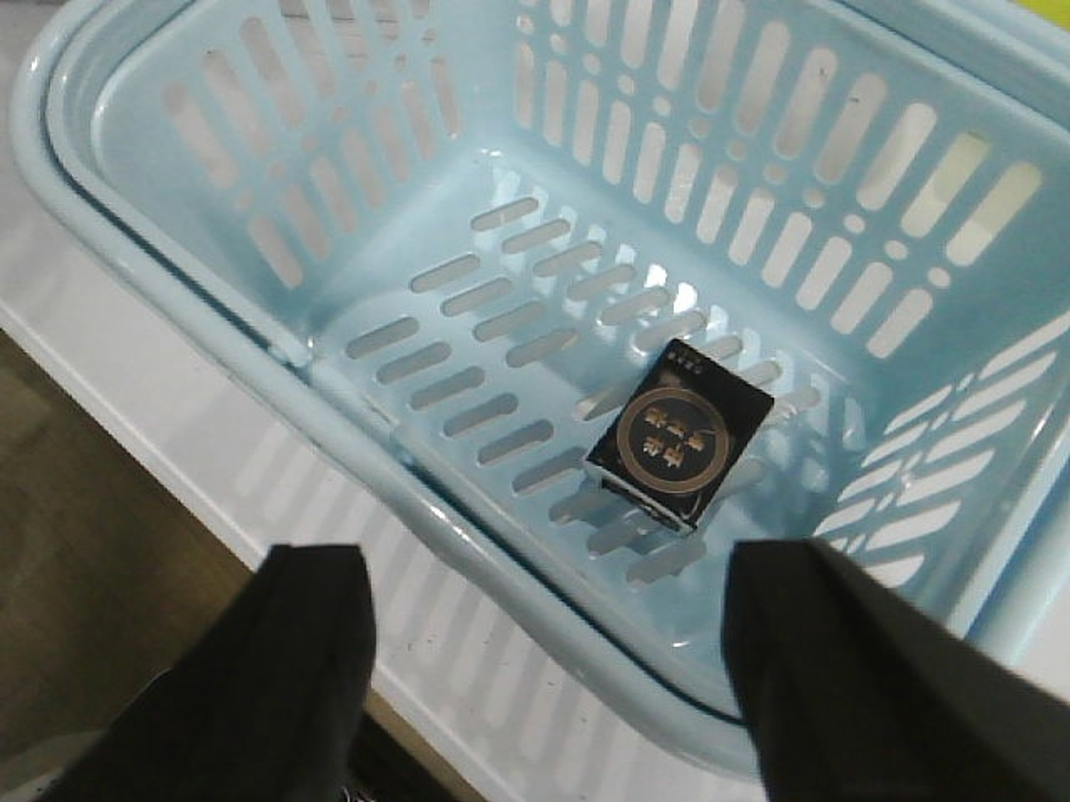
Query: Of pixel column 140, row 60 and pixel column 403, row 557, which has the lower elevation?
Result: pixel column 403, row 557
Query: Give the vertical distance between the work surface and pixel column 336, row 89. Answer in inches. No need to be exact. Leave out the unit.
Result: 4
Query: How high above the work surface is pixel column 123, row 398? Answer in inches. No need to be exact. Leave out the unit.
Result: 0
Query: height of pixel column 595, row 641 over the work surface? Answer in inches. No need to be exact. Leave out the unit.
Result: 7
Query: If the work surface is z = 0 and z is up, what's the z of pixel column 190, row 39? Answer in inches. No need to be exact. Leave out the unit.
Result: 7
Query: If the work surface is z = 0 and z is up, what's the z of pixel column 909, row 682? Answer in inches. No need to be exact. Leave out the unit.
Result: 12
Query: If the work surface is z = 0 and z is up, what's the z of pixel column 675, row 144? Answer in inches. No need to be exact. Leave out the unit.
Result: 3
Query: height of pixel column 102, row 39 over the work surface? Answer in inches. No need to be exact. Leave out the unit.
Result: 7
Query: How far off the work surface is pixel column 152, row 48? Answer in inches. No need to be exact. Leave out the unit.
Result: 7
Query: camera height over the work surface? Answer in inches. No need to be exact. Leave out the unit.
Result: 15
